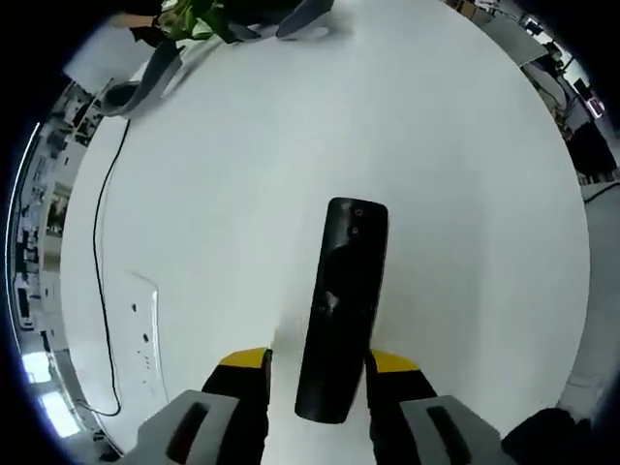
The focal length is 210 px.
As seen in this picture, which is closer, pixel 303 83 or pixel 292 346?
pixel 292 346

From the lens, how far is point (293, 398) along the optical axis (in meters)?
0.122

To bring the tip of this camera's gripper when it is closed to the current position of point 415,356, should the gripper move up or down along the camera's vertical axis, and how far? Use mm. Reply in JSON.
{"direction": "down", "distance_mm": 24}

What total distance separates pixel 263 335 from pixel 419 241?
0.405 ft

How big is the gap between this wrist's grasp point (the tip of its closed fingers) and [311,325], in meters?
0.011

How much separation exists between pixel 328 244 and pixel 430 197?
81mm

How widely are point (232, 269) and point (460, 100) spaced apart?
0.890 ft

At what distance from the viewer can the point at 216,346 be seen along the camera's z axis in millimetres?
131

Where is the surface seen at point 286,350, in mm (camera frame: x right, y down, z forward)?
(-23, 69, 126)

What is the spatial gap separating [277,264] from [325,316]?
4.6cm

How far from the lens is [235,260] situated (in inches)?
5.35

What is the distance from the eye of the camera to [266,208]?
137 mm

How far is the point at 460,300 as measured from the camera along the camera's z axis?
117mm

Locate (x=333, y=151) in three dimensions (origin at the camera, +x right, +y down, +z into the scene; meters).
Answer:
(0.009, -0.071, 0.137)

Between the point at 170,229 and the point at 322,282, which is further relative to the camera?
the point at 170,229

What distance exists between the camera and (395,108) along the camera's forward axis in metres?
0.137

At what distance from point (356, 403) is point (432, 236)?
13.1 cm

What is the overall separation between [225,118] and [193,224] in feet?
0.350

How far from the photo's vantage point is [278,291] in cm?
13.1

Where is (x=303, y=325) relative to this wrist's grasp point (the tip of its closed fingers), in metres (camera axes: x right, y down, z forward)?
(-0.009, -0.001, 0.003)

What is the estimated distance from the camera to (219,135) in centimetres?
15.0

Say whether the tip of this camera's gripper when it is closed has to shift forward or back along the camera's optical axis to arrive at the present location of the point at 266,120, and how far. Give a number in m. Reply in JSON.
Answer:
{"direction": "forward", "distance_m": 0.022}

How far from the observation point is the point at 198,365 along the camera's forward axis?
0.430ft

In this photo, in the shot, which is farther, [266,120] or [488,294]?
[266,120]

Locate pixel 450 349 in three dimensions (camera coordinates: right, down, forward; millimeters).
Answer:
(95, 73, 114)
